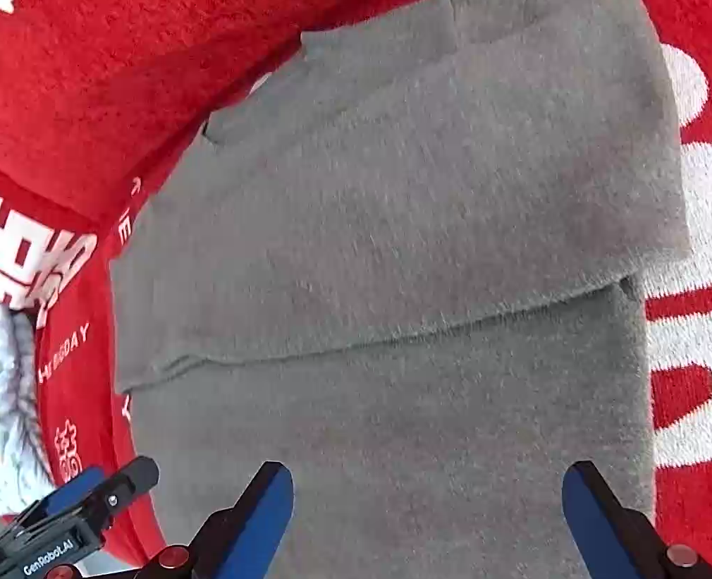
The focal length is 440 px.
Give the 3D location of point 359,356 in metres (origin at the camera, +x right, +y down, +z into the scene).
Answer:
(0.001, 0.032, 0.208)

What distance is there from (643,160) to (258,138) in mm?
246

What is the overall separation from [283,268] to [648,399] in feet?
0.647

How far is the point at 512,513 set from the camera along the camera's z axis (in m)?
0.152

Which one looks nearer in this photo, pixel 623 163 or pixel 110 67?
pixel 623 163

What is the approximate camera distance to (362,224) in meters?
0.219

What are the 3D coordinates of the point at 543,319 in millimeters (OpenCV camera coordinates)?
(70, 10, 155)

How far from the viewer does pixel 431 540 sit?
0.172 metres

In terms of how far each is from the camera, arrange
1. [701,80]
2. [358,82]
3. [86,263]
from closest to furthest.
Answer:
[701,80] < [358,82] < [86,263]

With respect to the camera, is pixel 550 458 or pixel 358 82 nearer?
pixel 550 458

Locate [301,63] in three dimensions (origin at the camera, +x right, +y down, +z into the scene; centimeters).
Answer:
(-4.4, -16.2, 28.1)

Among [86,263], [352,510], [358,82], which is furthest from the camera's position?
[86,263]

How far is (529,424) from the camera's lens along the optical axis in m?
0.153

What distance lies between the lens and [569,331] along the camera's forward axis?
0.147 m

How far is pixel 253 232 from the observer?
0.277m

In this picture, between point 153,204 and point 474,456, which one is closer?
point 474,456

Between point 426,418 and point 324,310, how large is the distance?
78 millimetres

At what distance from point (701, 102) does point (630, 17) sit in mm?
51

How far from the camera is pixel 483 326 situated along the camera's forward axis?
0.170 metres

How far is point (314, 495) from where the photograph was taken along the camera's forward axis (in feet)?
0.702

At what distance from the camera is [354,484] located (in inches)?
7.88

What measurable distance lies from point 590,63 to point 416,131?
9.1 centimetres

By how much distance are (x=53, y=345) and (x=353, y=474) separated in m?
0.717
